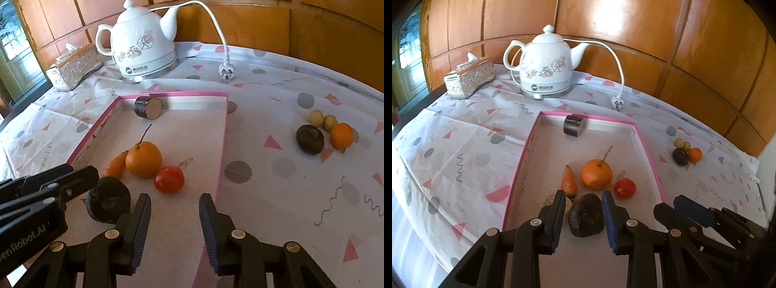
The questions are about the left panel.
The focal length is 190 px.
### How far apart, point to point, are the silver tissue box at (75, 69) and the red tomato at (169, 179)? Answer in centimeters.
Around 52.7 centimeters

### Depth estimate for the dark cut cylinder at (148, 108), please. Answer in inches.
Around 10.5 inches

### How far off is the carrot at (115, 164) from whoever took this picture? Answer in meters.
Around 0.213 meters

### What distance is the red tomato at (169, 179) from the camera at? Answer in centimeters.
Around 17.9 centimeters

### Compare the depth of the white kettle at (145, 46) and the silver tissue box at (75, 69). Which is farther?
The silver tissue box

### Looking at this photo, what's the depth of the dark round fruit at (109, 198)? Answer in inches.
Around 6.6 inches

